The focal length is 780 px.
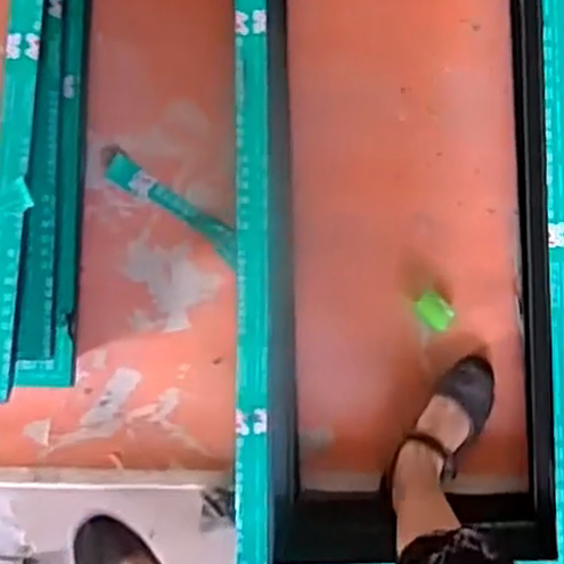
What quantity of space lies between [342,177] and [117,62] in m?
0.395

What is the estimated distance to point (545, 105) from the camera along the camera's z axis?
104.9 cm

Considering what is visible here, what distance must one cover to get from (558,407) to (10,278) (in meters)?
0.763

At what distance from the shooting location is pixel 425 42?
3.839 ft

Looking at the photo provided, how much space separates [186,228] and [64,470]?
40.8cm

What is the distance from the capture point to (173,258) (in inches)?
49.92

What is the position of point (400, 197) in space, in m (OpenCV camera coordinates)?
(0.185, -0.132, 1.193)

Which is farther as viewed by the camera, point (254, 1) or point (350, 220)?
point (350, 220)

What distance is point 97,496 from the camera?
133.3 cm

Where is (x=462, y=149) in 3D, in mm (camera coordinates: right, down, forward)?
(284, -208, 1188)

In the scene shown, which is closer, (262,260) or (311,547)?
(262,260)

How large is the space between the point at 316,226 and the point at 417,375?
0.283m

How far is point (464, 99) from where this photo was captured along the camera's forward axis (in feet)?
3.868

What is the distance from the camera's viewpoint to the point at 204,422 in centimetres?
130.8

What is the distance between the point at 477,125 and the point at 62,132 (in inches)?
24.44

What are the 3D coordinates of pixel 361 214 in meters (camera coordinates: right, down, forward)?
(0.125, -0.106, 1.200)

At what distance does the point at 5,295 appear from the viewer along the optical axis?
1.098 m

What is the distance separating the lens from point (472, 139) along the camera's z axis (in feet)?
3.893

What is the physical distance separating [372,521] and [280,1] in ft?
2.629

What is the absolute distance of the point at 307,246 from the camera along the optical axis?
1204 millimetres
